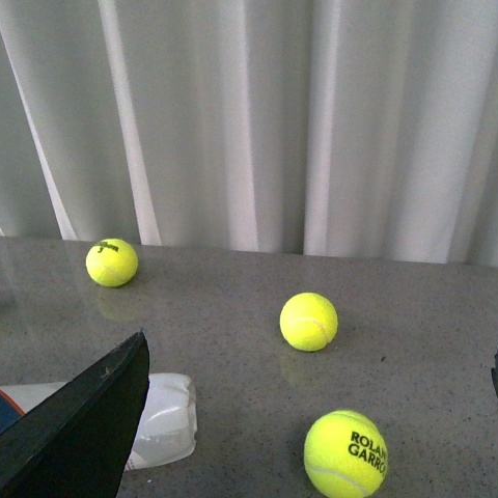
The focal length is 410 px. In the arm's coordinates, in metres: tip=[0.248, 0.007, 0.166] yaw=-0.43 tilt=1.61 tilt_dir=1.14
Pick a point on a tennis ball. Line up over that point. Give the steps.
Tennis ball: pixel (346, 457)
Spot straight below the gripper: below the picture
Error right in the picture ≈ 0.035 m
Error up in the picture ≈ 0.121 m
Picture right, in the arm's axes = (cos(yaw), sin(yaw)) = (cos(-0.43), sin(-0.43)) = (0.909, -0.417)
Picture up, in the arm's axes = (-sin(yaw), cos(yaw)) = (0.417, 0.909)
Move = error right × picture right + error up × picture up = 0.035 × (0.909, -0.417) + 0.121 × (0.417, 0.909) = (0.082, 0.095) m
Target = tip + move = (0.248, 0.007) + (0.082, 0.095) = (0.330, 0.102) m
Length of the move = √(0.082² + 0.095²) = 0.125 m
Already lined up (within 0.02 m)? 0.125 ≥ 0.02, so no
